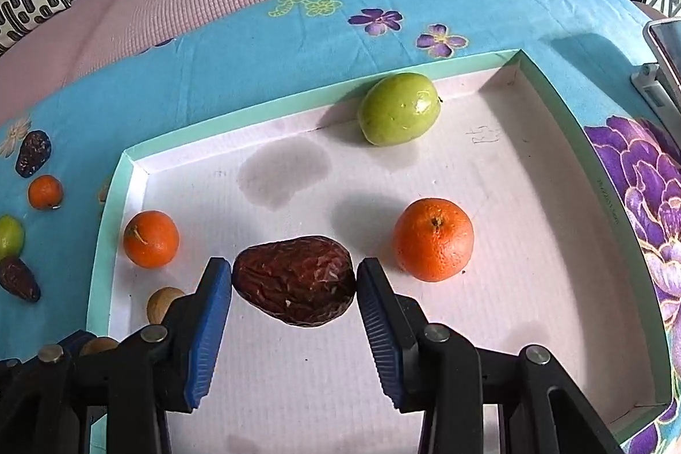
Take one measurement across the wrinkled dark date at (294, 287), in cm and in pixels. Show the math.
True size ≈ 3.2 cm
Edge pixels: (286, 239), (302, 327)
Apparent size = √((302 − 286)² + (327 − 239)²) = 89 px
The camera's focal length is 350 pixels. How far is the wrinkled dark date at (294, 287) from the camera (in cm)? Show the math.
Depth = focal length × true size / apparent size = 350 × 3.2 / 89 = 12.6 cm
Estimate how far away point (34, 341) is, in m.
0.204
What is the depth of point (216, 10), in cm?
40.5
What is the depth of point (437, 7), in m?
0.273
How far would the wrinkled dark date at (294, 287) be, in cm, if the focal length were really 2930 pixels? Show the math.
Depth = focal length × true size / apparent size = 2930 × 3.2 / 89 = 105.3 cm
